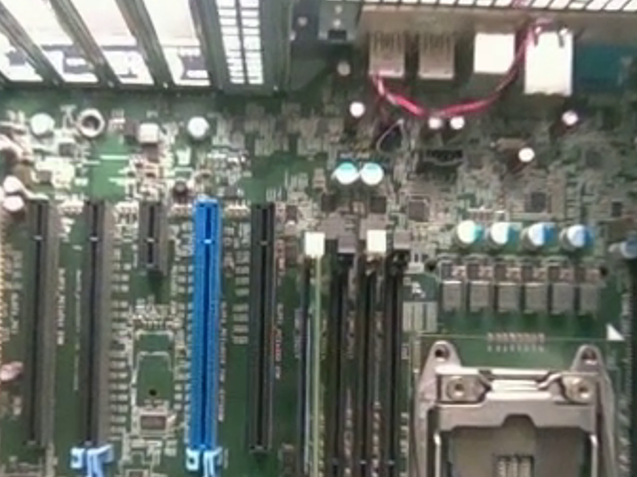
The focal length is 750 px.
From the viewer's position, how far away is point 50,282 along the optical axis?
268 millimetres

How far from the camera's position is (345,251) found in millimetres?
263

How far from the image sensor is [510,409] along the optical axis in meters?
0.270

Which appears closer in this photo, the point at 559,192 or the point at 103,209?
the point at 103,209

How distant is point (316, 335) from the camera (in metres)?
0.274

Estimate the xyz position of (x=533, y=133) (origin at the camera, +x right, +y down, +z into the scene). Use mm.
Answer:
(82, -39, 294)

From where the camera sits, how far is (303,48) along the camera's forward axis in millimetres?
282

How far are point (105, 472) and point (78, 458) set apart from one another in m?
0.018

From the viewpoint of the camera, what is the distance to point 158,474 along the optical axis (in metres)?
0.267

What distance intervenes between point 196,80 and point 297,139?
0.043 meters

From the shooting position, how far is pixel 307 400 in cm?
27.2

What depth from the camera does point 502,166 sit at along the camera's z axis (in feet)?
0.956

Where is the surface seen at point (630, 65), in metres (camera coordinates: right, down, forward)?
(0.118, -0.065, 0.295)

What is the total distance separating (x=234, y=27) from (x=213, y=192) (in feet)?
0.238

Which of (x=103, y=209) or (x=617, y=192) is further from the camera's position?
(x=617, y=192)

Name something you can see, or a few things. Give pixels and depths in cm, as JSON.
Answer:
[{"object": "motherboard", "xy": [164, 411], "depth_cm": 27.0}]

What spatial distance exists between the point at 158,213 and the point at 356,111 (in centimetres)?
8.1
